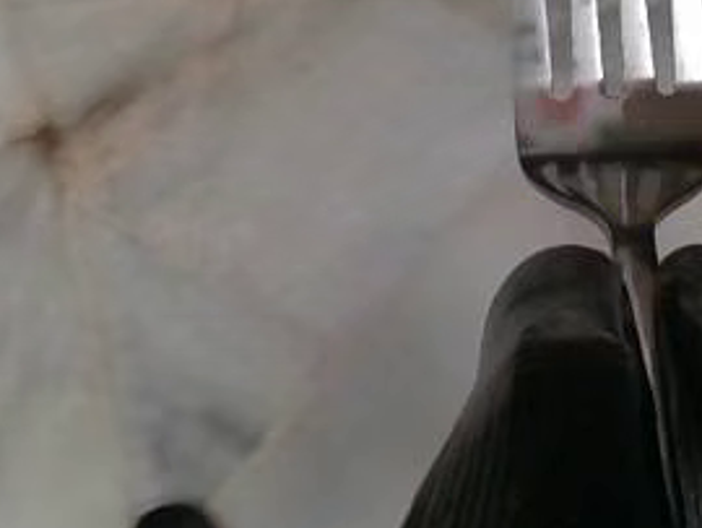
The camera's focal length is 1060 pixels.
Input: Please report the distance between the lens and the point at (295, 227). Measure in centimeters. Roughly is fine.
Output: 71 cm
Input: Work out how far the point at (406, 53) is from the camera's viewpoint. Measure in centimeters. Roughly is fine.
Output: 71 cm
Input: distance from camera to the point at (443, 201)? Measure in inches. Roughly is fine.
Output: 27 in
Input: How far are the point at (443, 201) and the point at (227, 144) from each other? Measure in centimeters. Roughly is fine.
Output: 16 cm
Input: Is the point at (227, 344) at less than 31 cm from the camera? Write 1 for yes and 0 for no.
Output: 0
